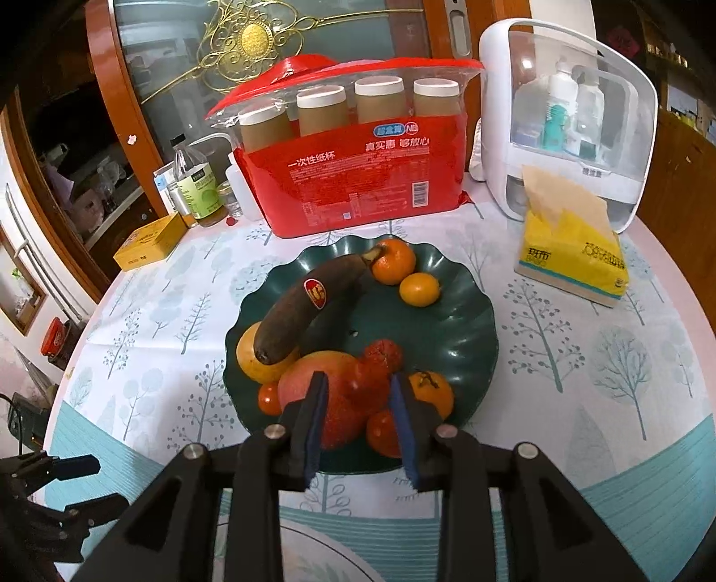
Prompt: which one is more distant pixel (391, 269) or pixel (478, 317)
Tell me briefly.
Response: Pixel (391, 269) is farther.

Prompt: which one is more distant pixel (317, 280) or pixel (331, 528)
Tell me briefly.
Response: Pixel (317, 280) is farther.

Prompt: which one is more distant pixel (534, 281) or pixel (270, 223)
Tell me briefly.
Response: Pixel (270, 223) is farther.

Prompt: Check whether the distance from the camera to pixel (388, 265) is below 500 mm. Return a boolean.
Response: true

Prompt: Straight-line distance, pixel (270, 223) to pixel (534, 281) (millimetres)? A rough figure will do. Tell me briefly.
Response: roughly 345 mm

